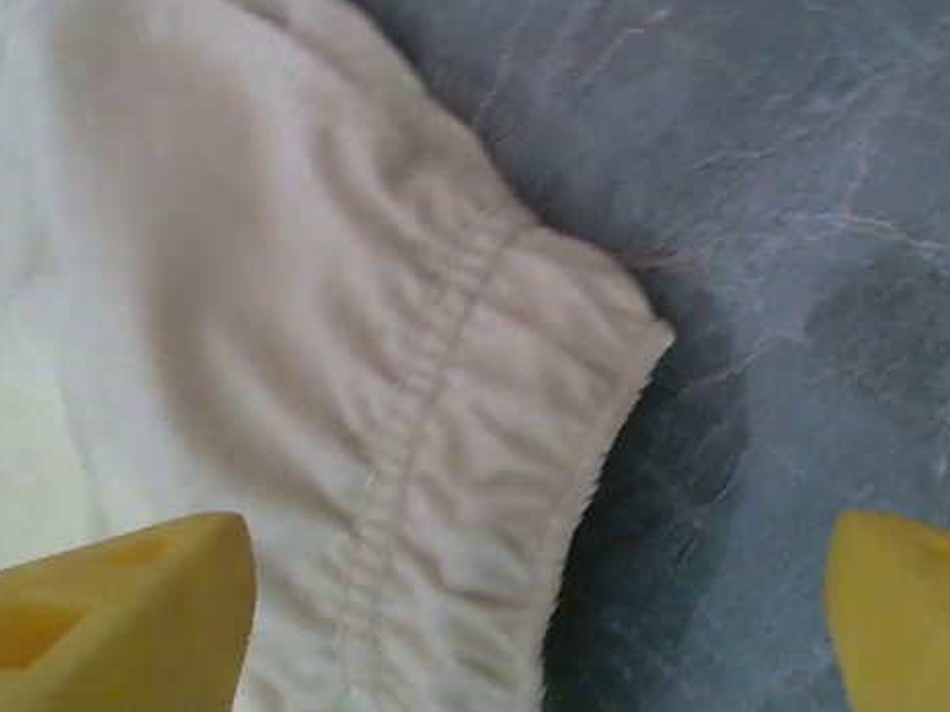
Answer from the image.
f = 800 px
Robot self-check: advance 8 cm in gripper direction; still short of the gathered elastic waist @ (x=407, y=401)? no
is the gathered elastic waist @ (x=407, y=401) more right than the gripper fingers no
